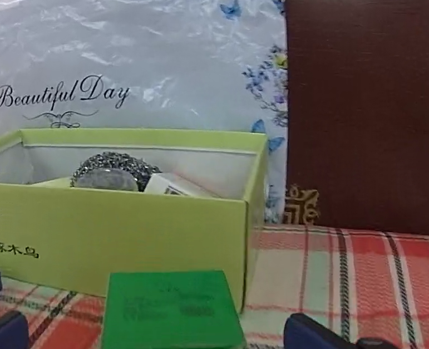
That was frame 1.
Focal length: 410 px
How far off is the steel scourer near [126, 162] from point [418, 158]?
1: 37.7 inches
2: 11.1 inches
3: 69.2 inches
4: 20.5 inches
2
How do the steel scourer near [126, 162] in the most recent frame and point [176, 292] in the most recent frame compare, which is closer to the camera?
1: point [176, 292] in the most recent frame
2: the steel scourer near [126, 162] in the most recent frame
1
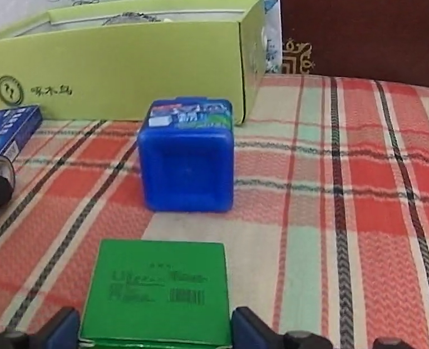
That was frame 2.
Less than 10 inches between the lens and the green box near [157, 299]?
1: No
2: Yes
2
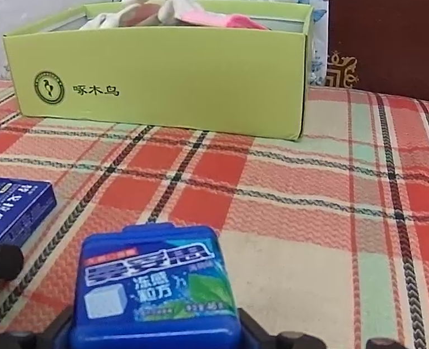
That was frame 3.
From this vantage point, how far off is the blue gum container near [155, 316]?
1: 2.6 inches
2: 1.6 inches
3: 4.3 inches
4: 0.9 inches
3
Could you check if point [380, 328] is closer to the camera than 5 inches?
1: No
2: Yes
1
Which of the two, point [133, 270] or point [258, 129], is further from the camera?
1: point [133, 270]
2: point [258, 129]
2
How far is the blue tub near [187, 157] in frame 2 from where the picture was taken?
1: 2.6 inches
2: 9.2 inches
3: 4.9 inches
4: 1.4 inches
2
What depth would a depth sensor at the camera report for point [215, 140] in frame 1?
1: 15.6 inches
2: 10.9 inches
1
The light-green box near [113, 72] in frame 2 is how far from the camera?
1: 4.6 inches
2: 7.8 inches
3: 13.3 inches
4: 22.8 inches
3
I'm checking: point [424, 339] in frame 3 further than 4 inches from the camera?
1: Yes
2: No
1
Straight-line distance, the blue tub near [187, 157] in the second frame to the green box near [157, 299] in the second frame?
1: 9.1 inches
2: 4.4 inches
2
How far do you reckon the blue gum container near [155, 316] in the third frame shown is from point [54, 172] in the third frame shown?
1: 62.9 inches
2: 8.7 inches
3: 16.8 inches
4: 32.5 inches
2
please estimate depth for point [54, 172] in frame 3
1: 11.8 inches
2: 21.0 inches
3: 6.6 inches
1
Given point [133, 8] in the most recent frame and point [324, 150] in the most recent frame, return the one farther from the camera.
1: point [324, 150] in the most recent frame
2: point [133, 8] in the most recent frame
2
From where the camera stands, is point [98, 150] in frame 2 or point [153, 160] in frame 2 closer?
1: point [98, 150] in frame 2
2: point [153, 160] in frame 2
2
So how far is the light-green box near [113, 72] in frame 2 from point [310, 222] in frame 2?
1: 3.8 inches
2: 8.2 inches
2
